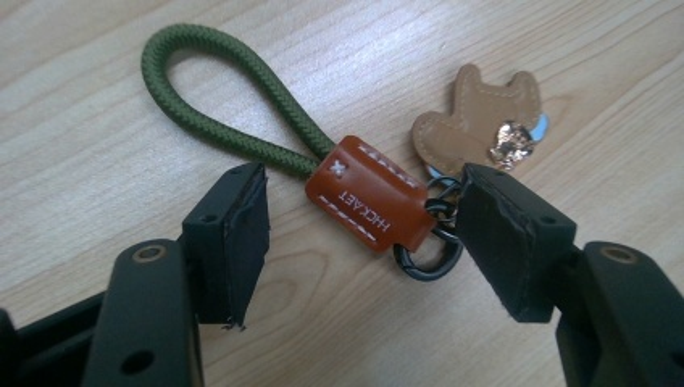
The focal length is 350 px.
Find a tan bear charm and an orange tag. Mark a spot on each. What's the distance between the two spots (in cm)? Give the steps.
Tan bear charm: pixel (486, 136), depth ~ 12.6 cm
Orange tag: pixel (360, 187), depth ~ 10.7 cm
Offset across the image ~ 5.0 cm
Depth offset = 12.6 - 10.7 = 1.9 cm
Total distance = sqrt(offset across the image**2 + depth offset**2) = sqrt(5.0**2 + 1.9**2) = 5.3 cm
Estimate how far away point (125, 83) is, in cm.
11.0
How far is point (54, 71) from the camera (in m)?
0.11
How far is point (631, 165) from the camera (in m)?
0.14
